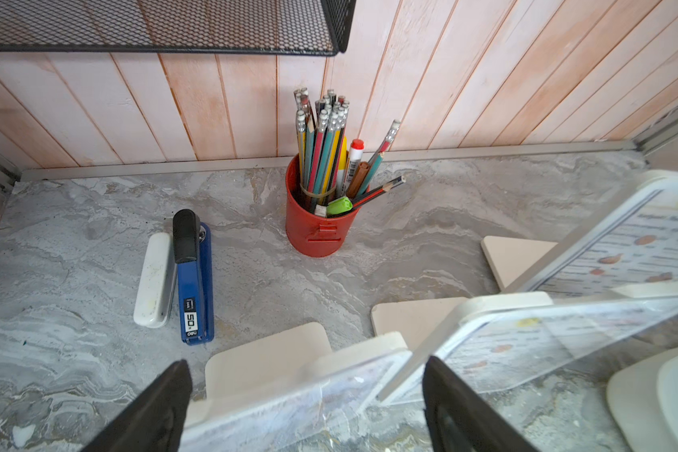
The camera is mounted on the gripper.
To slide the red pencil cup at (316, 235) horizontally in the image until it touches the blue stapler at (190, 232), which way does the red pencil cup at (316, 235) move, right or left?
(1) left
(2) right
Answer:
(1)
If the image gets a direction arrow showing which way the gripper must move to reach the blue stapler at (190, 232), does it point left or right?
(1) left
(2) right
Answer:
(1)
